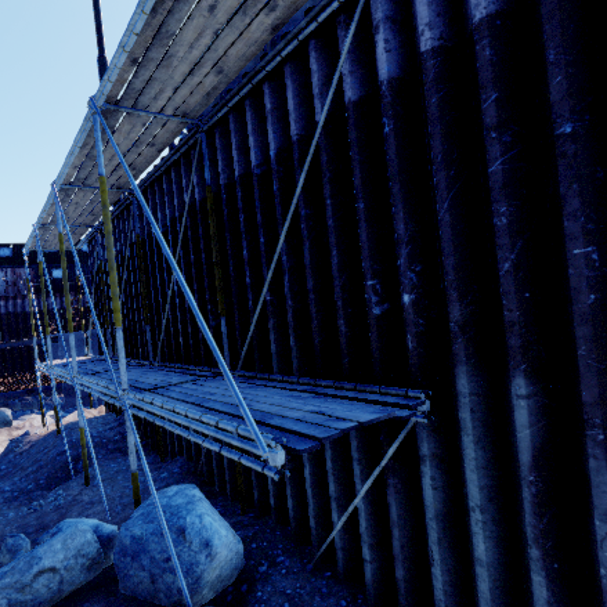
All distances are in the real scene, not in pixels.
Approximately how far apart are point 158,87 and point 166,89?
0.10 m

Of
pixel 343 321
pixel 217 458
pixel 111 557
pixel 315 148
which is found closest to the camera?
pixel 343 321

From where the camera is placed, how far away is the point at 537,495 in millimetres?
3123

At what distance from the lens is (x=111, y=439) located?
39.4 ft

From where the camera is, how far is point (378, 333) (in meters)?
4.37

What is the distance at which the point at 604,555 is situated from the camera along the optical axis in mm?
2762

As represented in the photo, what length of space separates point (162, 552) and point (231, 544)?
0.77 metres

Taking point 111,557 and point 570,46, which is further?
point 111,557

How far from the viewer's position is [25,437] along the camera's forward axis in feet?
45.6

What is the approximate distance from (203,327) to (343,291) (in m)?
1.73

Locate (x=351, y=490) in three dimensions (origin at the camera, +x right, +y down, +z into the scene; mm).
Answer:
(585, 2184, 5130)

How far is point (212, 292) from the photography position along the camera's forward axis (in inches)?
302

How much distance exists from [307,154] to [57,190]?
6513 mm

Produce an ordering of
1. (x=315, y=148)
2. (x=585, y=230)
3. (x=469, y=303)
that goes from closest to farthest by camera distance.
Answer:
(x=585, y=230) → (x=469, y=303) → (x=315, y=148)

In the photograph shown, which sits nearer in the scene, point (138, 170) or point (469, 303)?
point (469, 303)

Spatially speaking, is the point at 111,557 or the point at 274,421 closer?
the point at 274,421

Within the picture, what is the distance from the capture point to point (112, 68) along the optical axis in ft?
17.6

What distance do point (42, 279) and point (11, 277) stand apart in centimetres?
2907

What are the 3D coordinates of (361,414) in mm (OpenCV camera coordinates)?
(467, 866, 3426)

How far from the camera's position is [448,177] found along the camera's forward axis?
140 inches

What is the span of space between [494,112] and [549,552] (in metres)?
3.26

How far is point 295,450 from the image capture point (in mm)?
2938

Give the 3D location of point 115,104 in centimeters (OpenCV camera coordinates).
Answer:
(-255, -273, 632)
